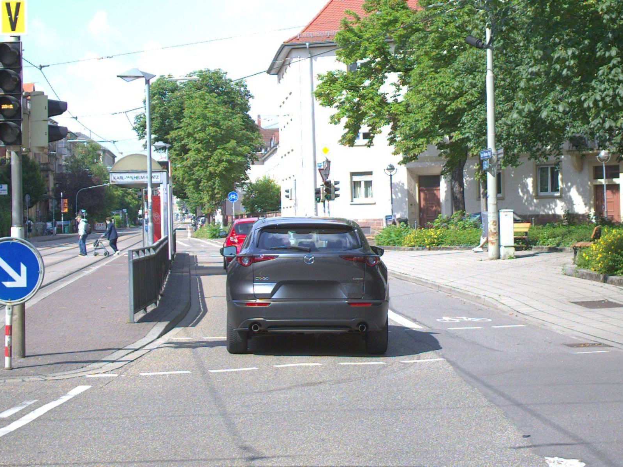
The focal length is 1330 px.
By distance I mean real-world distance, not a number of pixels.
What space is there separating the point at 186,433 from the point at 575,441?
2667 millimetres

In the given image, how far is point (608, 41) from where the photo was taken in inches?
851

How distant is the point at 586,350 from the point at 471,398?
4567mm

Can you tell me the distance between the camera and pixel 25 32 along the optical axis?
14.0 metres

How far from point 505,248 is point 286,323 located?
23.0 meters

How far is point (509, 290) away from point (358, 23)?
37232mm

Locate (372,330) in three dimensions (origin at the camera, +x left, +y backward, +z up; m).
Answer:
(-0.63, -13.90, -1.00)

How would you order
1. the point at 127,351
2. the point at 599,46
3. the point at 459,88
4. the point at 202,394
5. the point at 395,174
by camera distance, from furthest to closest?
1. the point at 395,174
2. the point at 459,88
3. the point at 599,46
4. the point at 127,351
5. the point at 202,394

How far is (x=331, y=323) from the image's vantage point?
1379 centimetres

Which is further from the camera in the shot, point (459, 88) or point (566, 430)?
point (459, 88)

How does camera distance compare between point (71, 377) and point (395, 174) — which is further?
point (395, 174)

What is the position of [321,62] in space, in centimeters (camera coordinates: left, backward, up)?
(-49, -6933, 886)

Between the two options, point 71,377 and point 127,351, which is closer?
point 71,377

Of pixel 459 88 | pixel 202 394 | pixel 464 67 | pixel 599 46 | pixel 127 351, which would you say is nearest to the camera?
pixel 202 394

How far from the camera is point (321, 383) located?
12.1 meters

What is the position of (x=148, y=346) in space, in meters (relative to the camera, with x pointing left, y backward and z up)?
(1.92, -15.72, -1.32)

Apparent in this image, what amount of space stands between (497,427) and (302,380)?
10.6ft

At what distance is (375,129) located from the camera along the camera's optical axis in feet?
226

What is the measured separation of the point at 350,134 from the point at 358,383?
5740 cm

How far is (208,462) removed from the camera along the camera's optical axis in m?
8.32

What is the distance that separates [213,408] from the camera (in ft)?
34.7

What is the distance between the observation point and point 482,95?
42.7 m

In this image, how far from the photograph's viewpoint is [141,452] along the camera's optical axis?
28.3 ft
